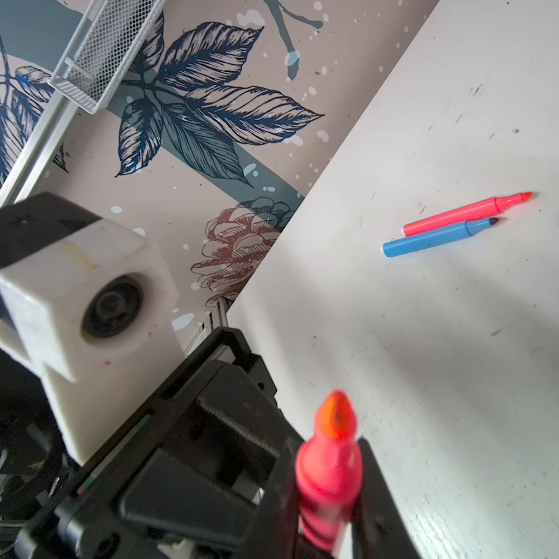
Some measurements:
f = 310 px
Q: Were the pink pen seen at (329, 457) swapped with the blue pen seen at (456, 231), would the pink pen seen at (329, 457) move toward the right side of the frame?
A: Yes
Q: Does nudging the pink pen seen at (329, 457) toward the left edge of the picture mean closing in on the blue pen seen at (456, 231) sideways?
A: No
